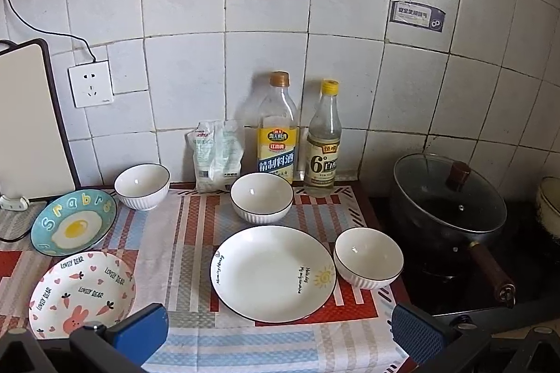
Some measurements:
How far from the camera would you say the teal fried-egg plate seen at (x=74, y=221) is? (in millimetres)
646 millimetres.
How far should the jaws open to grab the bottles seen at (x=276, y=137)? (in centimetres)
7.3 centimetres.
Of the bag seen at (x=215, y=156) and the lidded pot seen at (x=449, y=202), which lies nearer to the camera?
The lidded pot.
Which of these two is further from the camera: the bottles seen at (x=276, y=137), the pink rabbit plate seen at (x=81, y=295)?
The bottles.
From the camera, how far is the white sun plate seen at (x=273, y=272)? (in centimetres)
58.4 centimetres.
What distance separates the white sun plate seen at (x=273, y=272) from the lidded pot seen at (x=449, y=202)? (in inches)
13.8 inches.
